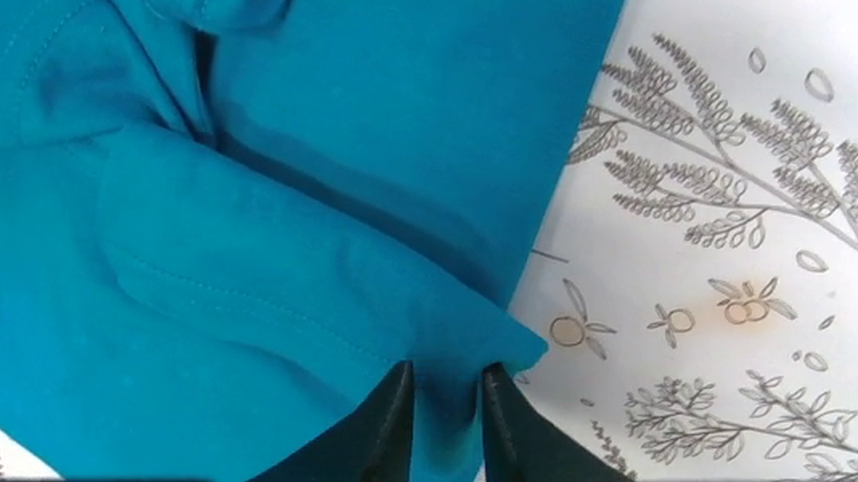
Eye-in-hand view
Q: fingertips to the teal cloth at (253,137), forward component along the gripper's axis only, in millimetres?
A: Approximately 55 millimetres.
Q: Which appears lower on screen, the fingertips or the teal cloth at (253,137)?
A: The fingertips.
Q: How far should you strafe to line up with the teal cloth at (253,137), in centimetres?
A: 5.1 centimetres left.
